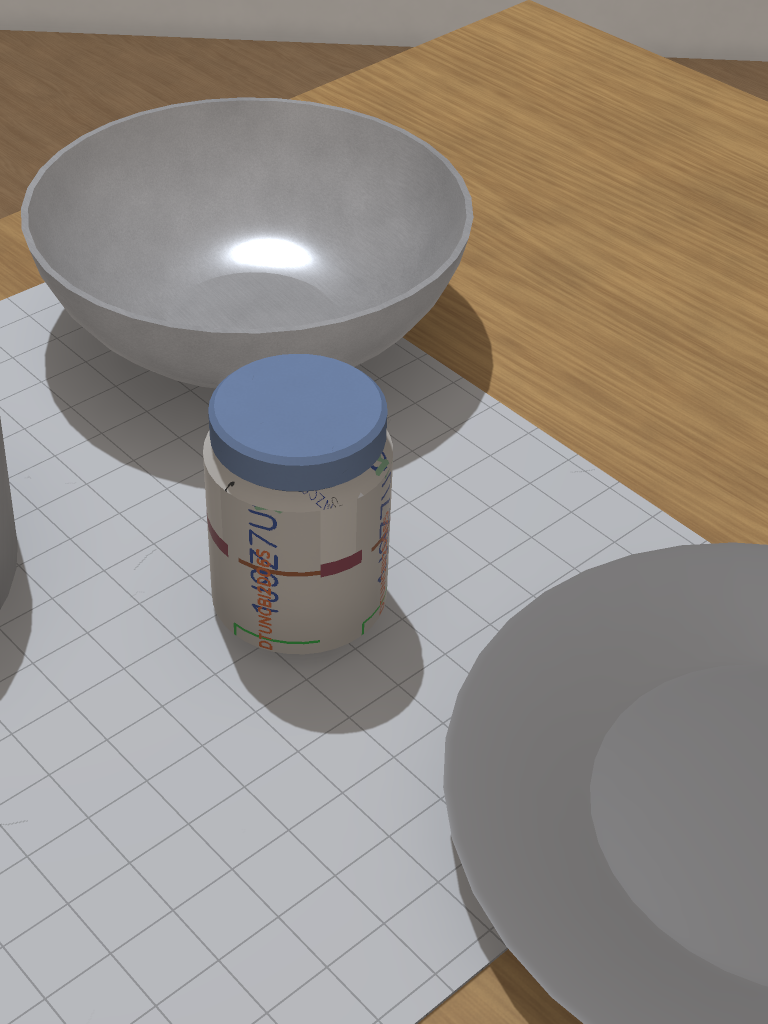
Operator: Can you see whether the jar at (298, 502) or the bowl at (246, 233) is farther from the camera?
Robot: bowl
Operator: Need to know how long the jar at (298, 502) is before moving on. (Unit: mm) Just the number.
Robot: 107
Operator: I'm wondering whether the jar at (298, 502) is less wide than 30 millimeters.
Robot: No
Operator: What's the distance between the jar at (298, 502) and the bowl at (246, 233)? (Unit: mm) Just the number.
Robot: 280
